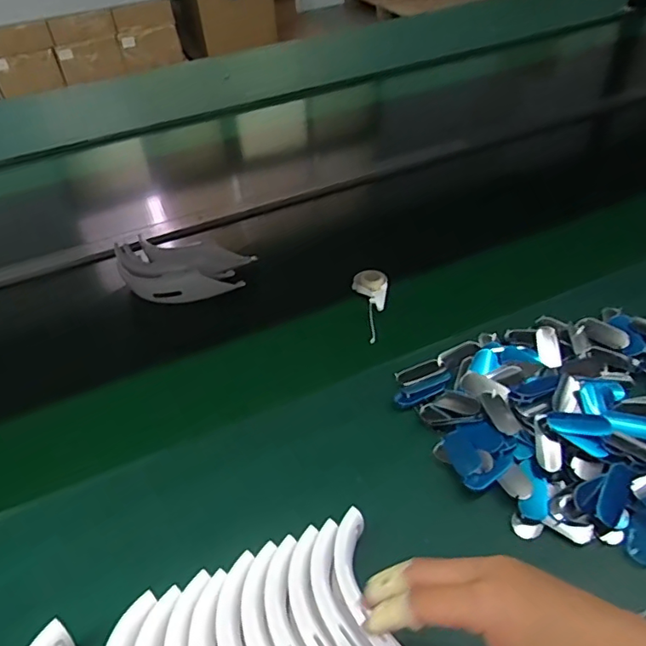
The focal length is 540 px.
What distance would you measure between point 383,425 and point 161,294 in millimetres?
348

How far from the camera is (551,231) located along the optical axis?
3.656ft

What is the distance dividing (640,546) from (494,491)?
0.388 ft

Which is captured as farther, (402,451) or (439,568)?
(402,451)

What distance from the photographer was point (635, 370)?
0.564 m

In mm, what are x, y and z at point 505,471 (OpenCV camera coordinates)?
(164, 134, 484)

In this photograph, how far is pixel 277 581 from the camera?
406mm

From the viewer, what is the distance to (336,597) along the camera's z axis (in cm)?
39.5

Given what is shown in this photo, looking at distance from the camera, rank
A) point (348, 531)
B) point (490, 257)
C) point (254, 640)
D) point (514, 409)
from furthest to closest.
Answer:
point (490, 257) > point (514, 409) > point (348, 531) > point (254, 640)

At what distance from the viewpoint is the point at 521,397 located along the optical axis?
1.727ft

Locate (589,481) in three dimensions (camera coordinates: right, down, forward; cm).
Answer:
(23.1, 13.7, 46.6)

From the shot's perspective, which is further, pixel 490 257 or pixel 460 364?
pixel 490 257

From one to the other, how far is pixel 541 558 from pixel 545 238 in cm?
83.3

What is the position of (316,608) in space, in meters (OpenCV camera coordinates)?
(-0.005, 0.208, 0.390)

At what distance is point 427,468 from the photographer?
1.701 ft

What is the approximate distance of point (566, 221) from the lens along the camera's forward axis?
105.0cm

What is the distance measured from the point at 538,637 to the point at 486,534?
0.206 meters

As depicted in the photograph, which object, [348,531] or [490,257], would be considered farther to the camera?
[490,257]

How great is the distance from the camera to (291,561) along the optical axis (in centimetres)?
41.9

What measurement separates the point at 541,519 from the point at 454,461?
8.8 centimetres

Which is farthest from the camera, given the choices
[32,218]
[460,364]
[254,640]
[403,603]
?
[32,218]

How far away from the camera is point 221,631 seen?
0.383 metres

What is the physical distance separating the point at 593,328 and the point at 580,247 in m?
0.513
